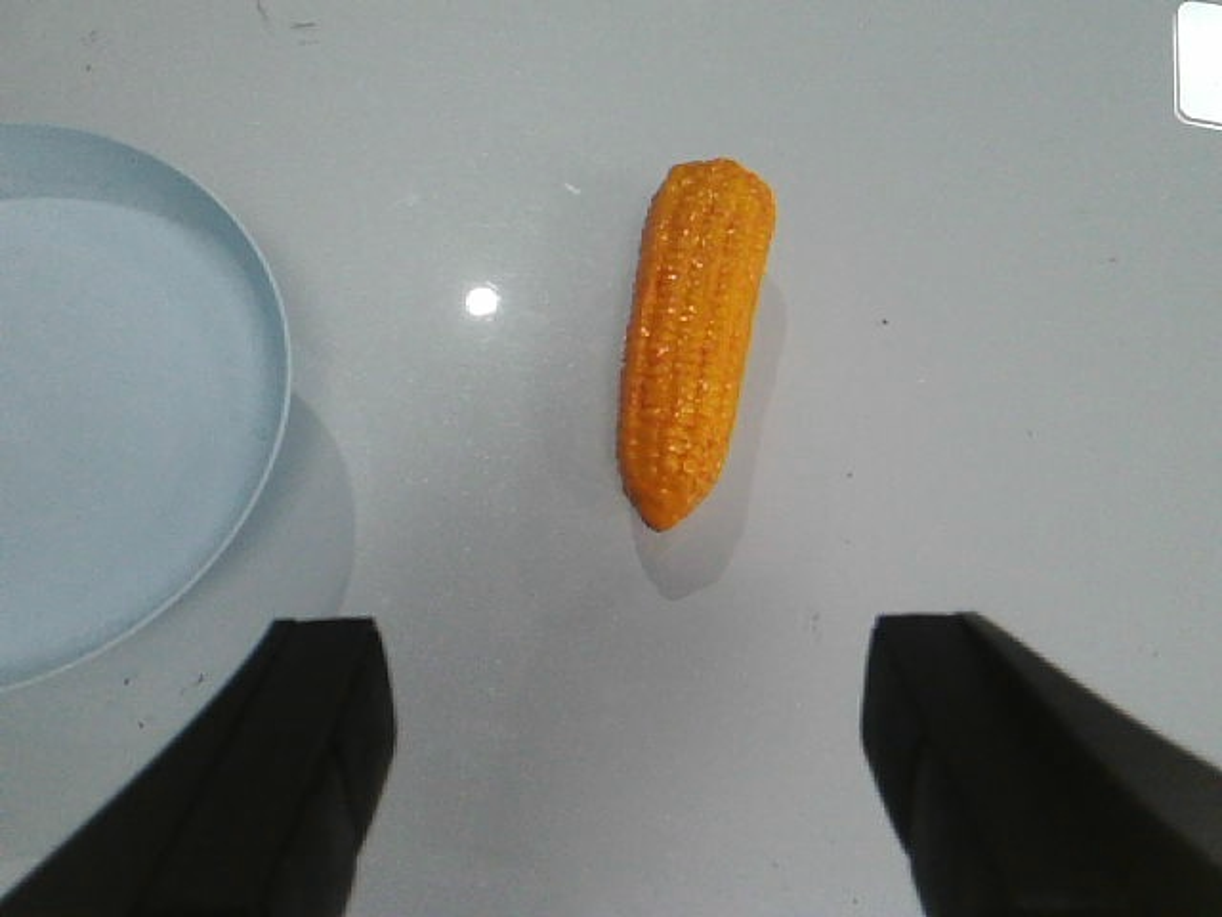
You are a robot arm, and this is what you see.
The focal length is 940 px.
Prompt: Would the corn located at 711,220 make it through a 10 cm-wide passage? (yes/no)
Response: Yes

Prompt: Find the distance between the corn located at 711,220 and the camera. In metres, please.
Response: Roughly 0.326 m from the viewpoint.

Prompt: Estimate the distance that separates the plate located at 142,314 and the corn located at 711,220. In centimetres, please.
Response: The distance is about 21.7 cm.

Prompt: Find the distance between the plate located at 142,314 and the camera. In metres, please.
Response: Somewhere near 0.361 m.

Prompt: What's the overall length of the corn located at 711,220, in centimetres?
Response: About 13.5 cm, I think.

